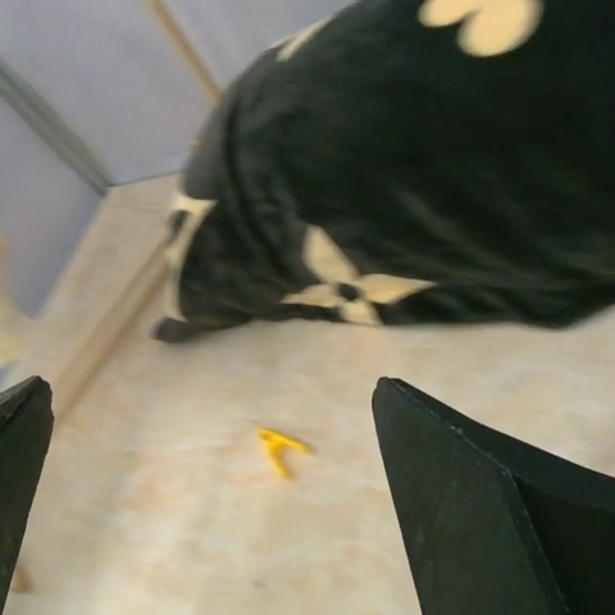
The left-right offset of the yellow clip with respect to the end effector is 4.3 cm to the right.
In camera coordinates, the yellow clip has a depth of 50.7 cm.
